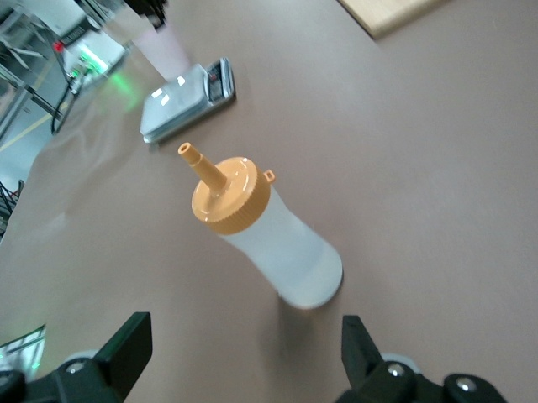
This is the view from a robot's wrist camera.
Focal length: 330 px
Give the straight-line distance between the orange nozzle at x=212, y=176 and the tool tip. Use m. 0.090
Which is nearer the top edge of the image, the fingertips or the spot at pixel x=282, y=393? The fingertips.
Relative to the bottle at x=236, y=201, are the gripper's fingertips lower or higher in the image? Lower.
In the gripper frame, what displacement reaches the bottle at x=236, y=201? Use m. left: 0.010, up: 0.056, forward: 0.042
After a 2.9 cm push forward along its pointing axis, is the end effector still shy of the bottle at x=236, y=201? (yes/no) Yes.
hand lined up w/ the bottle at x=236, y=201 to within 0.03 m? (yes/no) No.
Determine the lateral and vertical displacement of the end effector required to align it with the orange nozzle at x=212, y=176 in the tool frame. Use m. left: 0.026, up: 0.071
